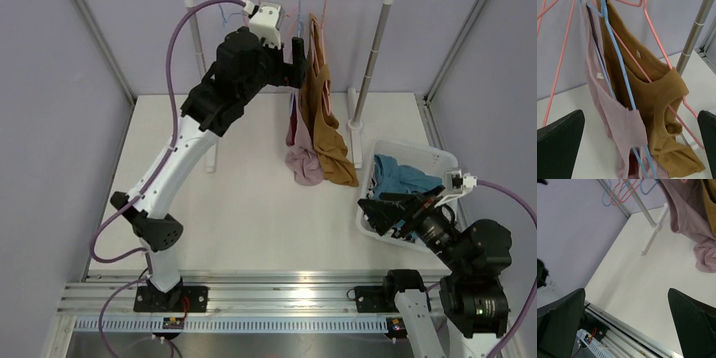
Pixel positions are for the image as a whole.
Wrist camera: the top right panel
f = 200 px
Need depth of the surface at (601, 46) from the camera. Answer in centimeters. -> 40.9 cm
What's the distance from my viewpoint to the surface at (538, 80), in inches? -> 23.7 in
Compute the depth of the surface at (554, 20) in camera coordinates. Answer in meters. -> 0.469 m
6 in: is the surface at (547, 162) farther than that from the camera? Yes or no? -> no
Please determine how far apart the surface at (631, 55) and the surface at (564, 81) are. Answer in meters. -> 0.349 m
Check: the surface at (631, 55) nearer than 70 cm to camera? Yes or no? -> yes
